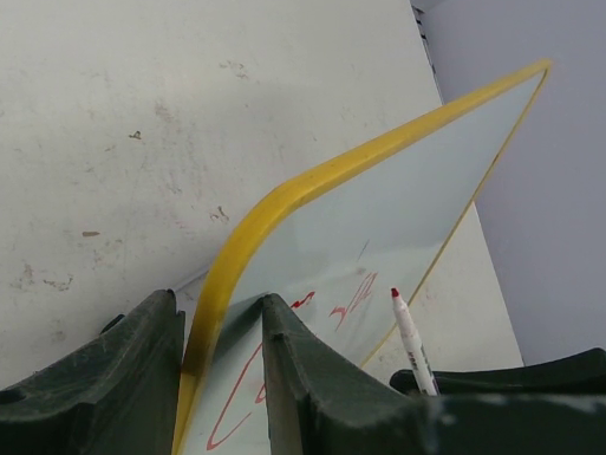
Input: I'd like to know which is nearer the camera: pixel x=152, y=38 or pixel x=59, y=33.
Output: Pixel x=59, y=33.
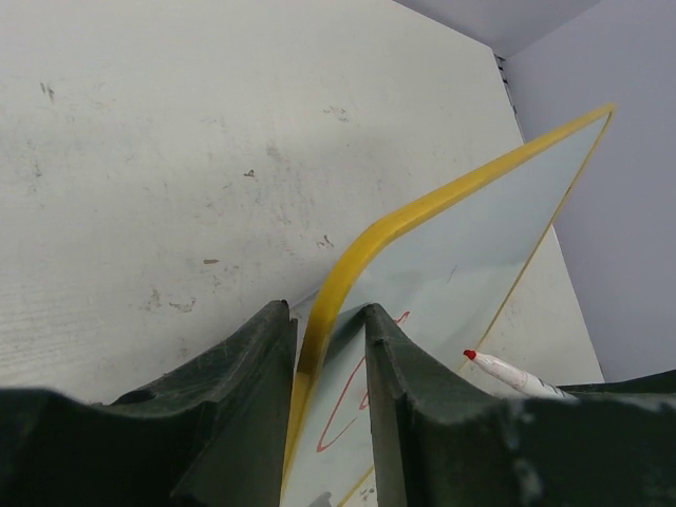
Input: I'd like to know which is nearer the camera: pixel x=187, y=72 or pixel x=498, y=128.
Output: Pixel x=187, y=72.
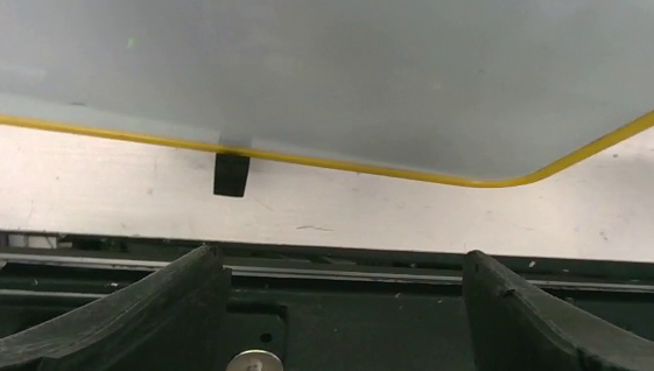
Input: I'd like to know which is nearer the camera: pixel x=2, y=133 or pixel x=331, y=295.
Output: Pixel x=2, y=133.
